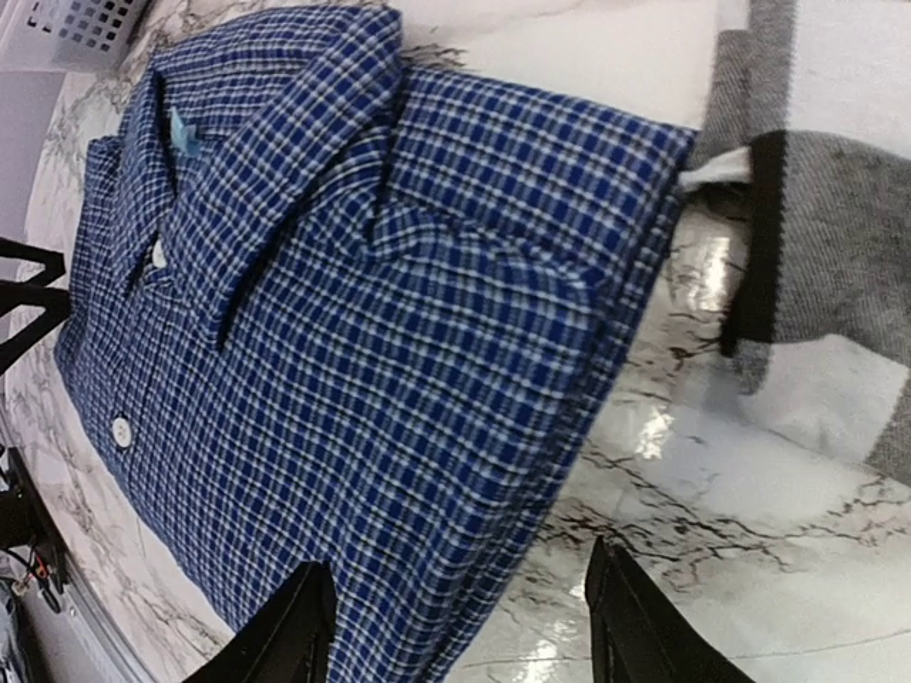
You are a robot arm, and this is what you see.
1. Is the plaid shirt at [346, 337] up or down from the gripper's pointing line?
Move up.
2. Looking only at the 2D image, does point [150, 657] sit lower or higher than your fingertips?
Point [150, 657] is lower in the 2D image.
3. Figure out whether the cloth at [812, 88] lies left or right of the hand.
The cloth at [812, 88]? right.
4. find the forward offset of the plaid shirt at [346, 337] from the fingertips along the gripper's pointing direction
About 0.049 meters along the axis.
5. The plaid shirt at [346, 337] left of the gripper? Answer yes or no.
yes
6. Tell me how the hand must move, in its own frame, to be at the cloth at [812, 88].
Shift 0.061 meters to the right, 0.099 meters up and 0.009 meters forward.
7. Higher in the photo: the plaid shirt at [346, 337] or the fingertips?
The plaid shirt at [346, 337] is higher in the photo.
